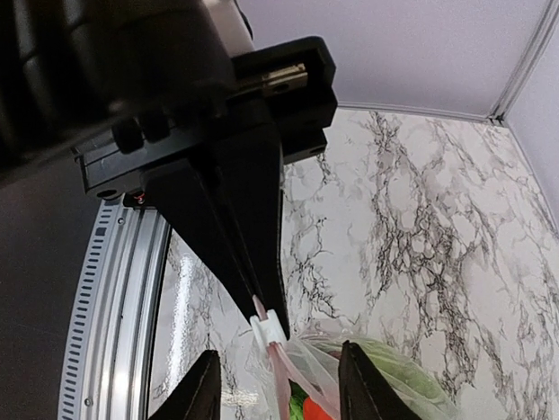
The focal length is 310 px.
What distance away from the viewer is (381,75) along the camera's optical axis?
59.1 cm

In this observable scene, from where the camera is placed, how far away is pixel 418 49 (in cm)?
53.1

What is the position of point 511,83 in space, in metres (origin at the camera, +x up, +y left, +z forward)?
(0.299, -0.555, 0.553)

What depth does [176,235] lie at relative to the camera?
435mm

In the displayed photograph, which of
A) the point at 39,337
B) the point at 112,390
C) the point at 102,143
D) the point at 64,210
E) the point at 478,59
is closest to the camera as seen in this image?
the point at 102,143

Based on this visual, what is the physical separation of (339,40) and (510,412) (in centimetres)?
68.9

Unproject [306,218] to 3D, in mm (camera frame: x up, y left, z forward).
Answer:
(-12, -40, 454)

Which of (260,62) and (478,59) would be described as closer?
(260,62)

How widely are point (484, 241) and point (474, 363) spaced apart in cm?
19.9

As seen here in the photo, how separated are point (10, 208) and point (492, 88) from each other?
1094 millimetres

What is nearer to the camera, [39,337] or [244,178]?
[244,178]

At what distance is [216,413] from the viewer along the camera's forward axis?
86 millimetres

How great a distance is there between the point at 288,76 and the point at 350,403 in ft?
0.357

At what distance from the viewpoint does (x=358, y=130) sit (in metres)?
0.551

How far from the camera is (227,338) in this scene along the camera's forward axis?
36.1 cm

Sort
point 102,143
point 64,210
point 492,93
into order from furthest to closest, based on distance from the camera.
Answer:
point 492,93 → point 64,210 → point 102,143

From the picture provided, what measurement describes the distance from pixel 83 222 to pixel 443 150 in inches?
25.96

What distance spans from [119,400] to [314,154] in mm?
383

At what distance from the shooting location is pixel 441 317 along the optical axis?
14.60 inches

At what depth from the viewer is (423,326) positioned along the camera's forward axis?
1.201 ft

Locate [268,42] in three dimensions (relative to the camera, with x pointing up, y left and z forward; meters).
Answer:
(0.319, 0.020, 0.535)

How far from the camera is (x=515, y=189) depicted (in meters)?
0.489

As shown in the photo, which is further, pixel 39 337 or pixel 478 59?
pixel 478 59
